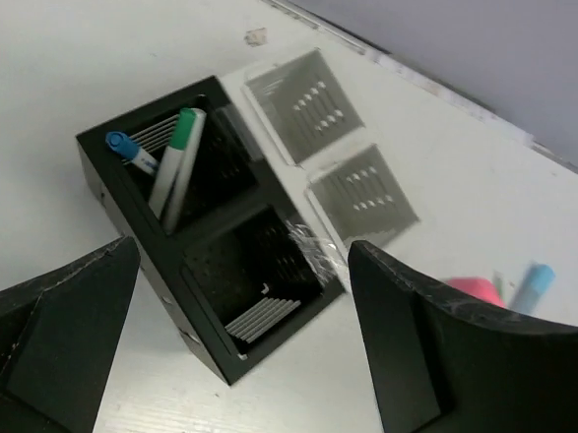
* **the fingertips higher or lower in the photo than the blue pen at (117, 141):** lower
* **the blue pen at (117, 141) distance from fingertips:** 5.3 inches
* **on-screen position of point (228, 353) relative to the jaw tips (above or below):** below
